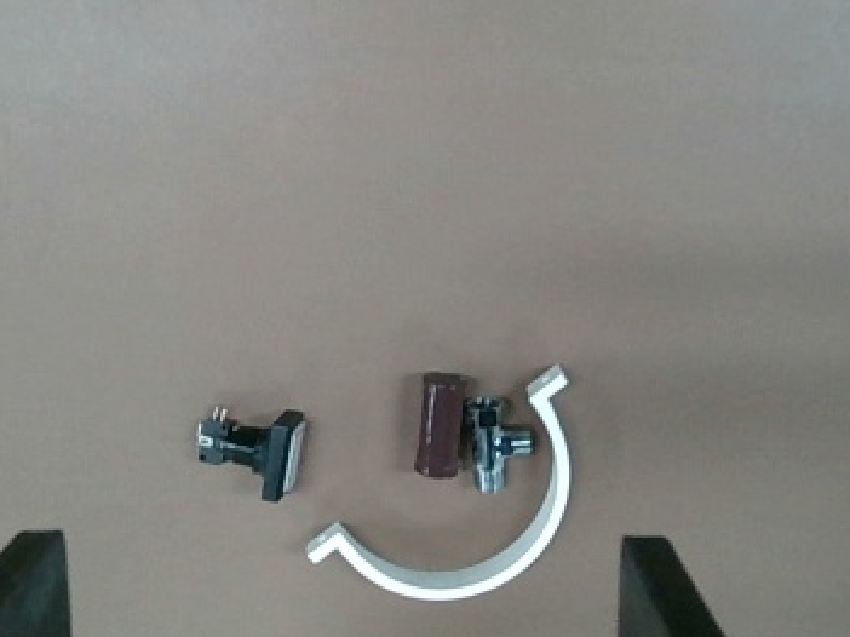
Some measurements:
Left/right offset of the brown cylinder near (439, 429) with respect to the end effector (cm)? 3.2cm right
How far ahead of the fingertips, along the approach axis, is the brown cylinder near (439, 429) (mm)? about 407mm
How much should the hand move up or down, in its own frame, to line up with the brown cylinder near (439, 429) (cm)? 9.5cm down
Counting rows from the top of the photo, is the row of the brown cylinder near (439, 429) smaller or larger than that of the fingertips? smaller
